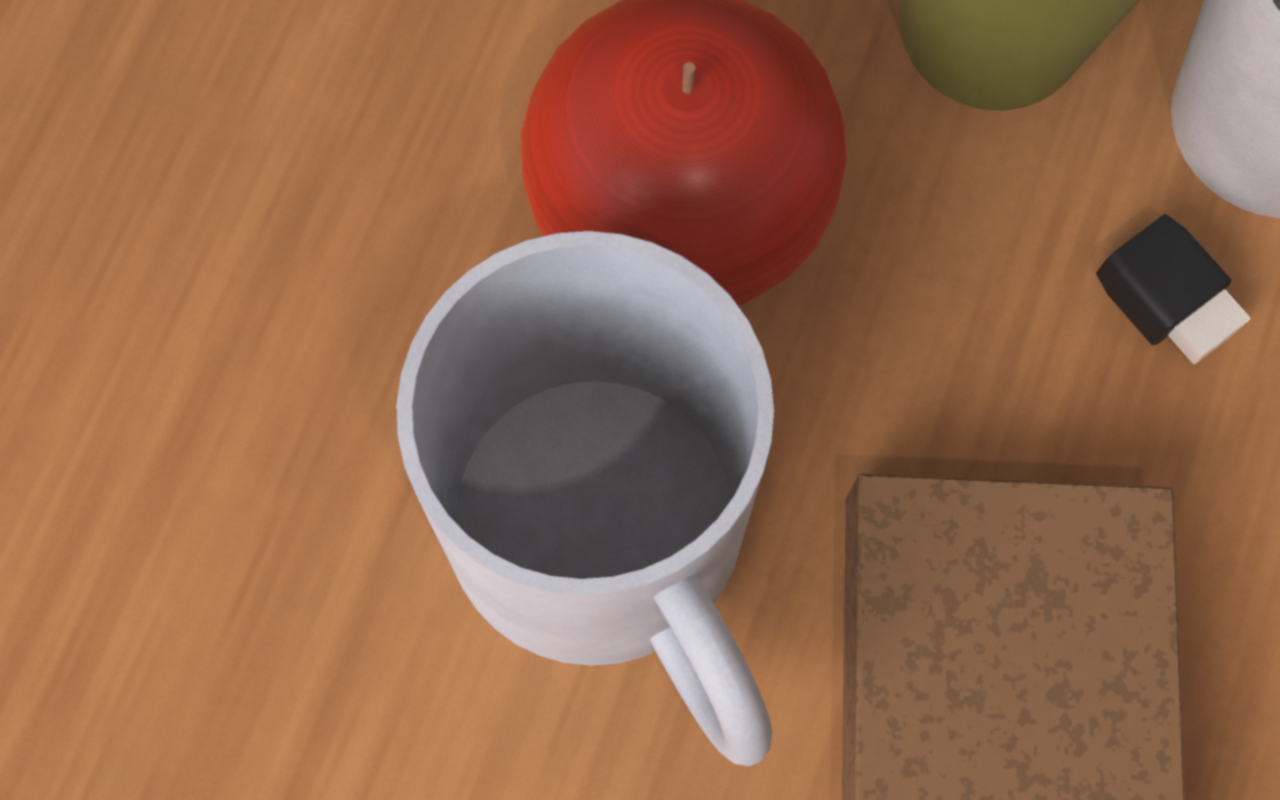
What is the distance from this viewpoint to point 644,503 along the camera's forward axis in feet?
1.466

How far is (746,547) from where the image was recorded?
448mm

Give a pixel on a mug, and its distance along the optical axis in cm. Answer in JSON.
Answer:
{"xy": [597, 459], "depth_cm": 45.0}

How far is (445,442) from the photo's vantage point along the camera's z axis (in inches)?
16.14

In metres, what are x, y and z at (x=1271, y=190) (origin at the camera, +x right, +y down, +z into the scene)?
(0.157, -0.052, 0.454)

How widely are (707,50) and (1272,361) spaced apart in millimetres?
169

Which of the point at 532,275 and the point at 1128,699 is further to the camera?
the point at 1128,699

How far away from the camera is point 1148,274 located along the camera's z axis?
45.0cm

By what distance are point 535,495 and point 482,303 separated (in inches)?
3.37

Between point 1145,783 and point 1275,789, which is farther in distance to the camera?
point 1275,789

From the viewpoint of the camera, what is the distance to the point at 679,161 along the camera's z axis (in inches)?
15.80

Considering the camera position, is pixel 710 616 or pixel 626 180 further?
pixel 626 180

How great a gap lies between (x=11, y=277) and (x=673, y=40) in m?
0.184

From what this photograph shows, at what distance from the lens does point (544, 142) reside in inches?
16.40

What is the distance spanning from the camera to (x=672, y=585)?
0.359 meters

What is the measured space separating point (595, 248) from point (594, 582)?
0.068m

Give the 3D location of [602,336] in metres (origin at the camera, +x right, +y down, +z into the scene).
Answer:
(-0.009, -0.015, 0.420)

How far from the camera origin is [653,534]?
1.459 feet
